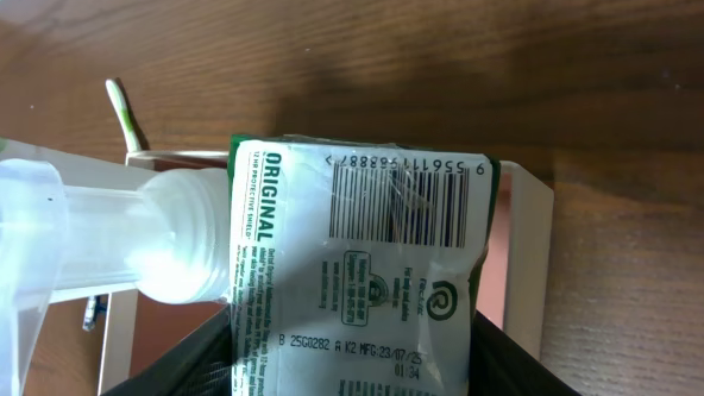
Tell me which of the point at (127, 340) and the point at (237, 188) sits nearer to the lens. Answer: The point at (237, 188).
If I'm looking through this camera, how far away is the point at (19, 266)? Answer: Roughly 85 mm.
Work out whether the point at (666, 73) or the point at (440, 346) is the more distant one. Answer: The point at (666, 73).
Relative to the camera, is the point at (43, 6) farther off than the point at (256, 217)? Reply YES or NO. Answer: YES.
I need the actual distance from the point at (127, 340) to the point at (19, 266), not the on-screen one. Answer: Roughly 134 mm.
